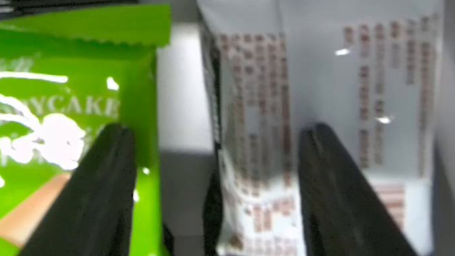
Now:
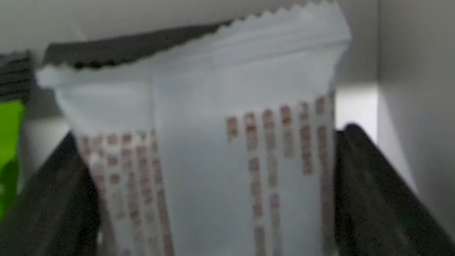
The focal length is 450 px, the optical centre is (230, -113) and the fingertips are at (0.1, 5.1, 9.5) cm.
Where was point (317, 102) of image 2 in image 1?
[423, 21]
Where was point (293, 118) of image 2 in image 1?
[401, 33]
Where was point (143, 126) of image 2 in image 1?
[273, 29]
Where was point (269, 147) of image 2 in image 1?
[378, 56]
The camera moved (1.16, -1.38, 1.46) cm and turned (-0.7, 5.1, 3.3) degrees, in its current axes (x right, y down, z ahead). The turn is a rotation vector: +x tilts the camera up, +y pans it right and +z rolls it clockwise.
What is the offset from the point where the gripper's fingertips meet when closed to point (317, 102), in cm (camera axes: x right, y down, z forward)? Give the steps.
In image 1: (423, 21)
Lens distortion: small
Without the rotation = (423, 21) rotated by (0.7, -5.1, -3.3) degrees = (384, 1)
Shift in y = 1 - 102 = -101 px
Pixels from centre = 1 - (-113) = 114 px
Depth = (focal length × move down - pixels from centre × move ahead) / shift = (450 × (-1.38) - 114 × 1.46) / (-101) = (-621 - 166.44) / (-101) = -787.44 / (-101) = 7.8 cm
Right of the camera ≈ 1.5 cm
Down from the camera ≈ 3.5 cm
Offset = (right, down, depth) - fingertips = (1.5, 3.5, 7.8) - (0.1, 5.1, 9.5) = (1.4, -1.6, -1.7) cm
Between the fingers? no
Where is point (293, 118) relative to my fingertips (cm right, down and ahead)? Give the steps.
In image 1: (401, 33)
Lens distortion: small
Without the rotation = (401, 33) rotated by (0.7, -5.1, -3.3) degrees = (364, 14)
Shift in y = 14 - 118 = -104 px
Pixels from centre = 14 - (-113) = 127 px
Depth = (focal length × move down - pixels from centre × move ahead) / shift = (450 × (-1.38) - 127 × 1.46) / (-104) = (-621 - 185.42) / (-104) = -806.42 / (-104) = 7.8 cm
Right of the camera ≈ 1.1 cm
Down from the camera ≈ 3.7 cm
Offset = (right, down, depth) - fingertips = (1.1, 3.7, 7.8) - (0.1, 5.1, 9.5) = (1.0, -1.4, -1.7) cm
Between the fingers? no
